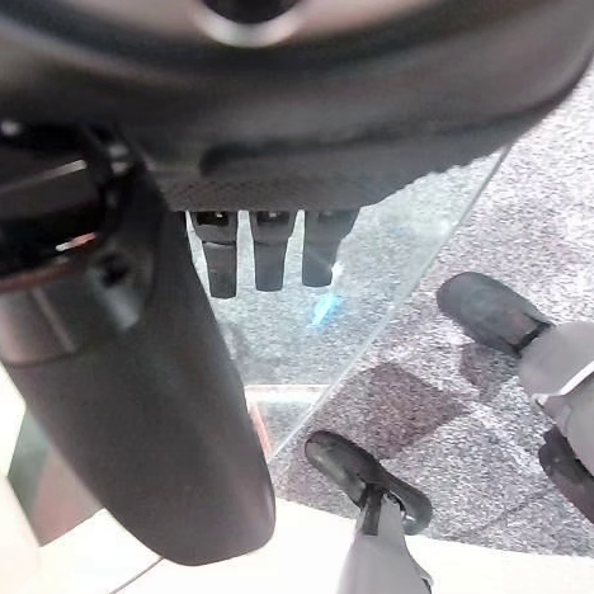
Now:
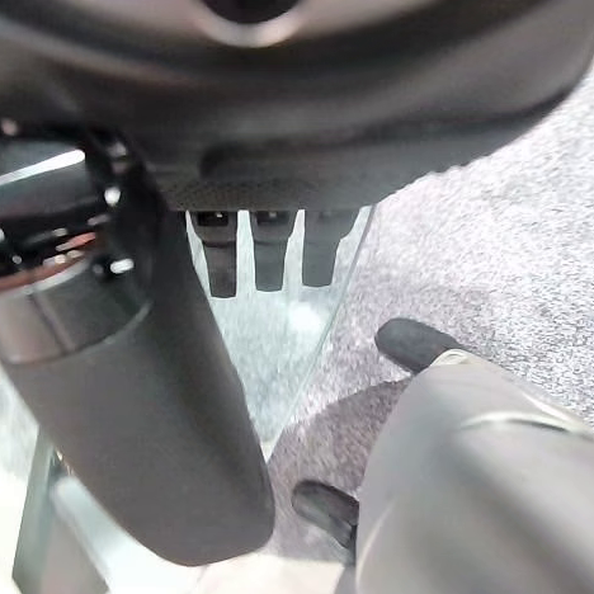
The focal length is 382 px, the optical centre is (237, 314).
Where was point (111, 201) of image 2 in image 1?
moved
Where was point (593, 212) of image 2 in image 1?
out of view
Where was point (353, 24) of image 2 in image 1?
on the gripper
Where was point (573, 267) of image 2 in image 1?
out of view
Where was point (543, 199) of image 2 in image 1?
out of view
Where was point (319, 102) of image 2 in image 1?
on the gripper
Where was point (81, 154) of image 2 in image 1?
moved
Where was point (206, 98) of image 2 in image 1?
on the gripper
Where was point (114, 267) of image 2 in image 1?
moved
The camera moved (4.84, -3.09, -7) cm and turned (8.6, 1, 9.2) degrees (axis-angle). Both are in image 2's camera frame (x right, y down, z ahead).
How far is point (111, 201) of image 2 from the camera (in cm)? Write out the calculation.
Match in image 1: it moved, so can't triangulate
Depth by eye ≈ 5.7 cm
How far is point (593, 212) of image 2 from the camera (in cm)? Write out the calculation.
Match in image 1: out of view, so can't triangulate
Depth by eye ≈ 49.7 cm
